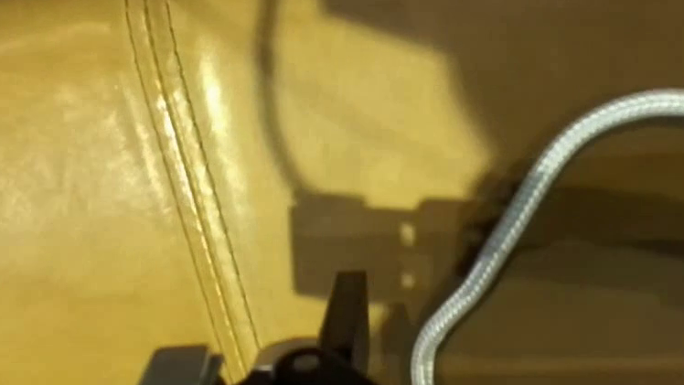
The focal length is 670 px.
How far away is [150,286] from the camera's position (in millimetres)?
208

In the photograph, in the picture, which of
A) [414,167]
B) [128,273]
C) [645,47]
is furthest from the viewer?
[128,273]

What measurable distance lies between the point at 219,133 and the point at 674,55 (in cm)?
12.4

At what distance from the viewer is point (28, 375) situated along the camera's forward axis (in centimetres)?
22.1

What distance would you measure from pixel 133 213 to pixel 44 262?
33 mm

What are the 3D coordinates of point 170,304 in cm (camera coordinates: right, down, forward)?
(-5.0, 3.3, 20.7)

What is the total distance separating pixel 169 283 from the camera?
0.206 metres

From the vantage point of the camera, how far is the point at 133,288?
0.209 m

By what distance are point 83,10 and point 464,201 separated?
0.403 feet

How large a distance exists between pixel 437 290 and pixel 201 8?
0.103m

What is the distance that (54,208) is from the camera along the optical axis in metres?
0.212

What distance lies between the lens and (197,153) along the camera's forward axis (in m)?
0.200

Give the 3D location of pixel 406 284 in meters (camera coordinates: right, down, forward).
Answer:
(0.018, 0.026, 0.188)

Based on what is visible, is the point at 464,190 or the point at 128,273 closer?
the point at 464,190

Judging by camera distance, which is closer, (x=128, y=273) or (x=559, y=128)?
(x=559, y=128)

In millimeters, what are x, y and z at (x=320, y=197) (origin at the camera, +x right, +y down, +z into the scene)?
(-6, 1, 191)

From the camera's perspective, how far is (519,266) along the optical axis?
17.8cm

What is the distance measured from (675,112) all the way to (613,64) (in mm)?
20

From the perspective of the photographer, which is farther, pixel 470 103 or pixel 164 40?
pixel 164 40

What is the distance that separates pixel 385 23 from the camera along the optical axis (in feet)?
0.591

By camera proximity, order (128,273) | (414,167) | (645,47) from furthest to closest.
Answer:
1. (128,273)
2. (414,167)
3. (645,47)

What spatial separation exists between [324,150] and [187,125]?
0.133 feet

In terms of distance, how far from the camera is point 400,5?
0.178 m
